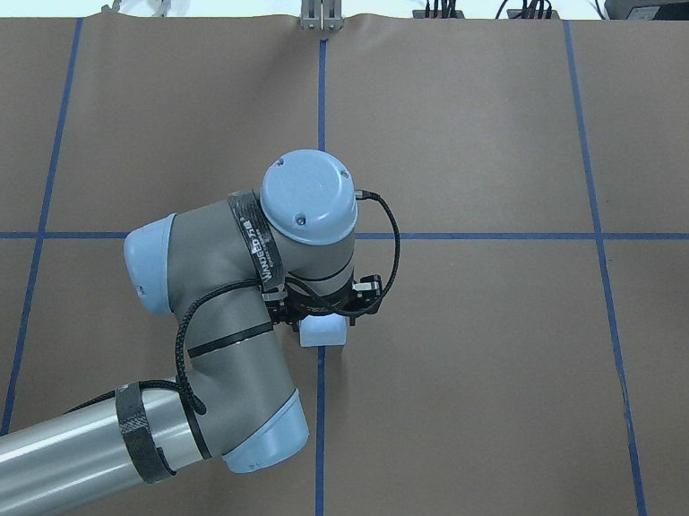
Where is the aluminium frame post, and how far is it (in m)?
(321, 9), 0.992 m
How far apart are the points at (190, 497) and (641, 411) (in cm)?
58.6
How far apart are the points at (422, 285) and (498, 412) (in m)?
0.199
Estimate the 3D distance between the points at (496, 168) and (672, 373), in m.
0.376
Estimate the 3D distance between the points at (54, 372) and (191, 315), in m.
0.435
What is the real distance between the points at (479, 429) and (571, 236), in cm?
31.7
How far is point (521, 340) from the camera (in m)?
0.849
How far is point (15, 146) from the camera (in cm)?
94.4
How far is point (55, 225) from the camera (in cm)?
89.8
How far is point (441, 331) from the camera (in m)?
0.851
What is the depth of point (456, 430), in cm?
80.1
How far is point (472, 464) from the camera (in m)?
0.789
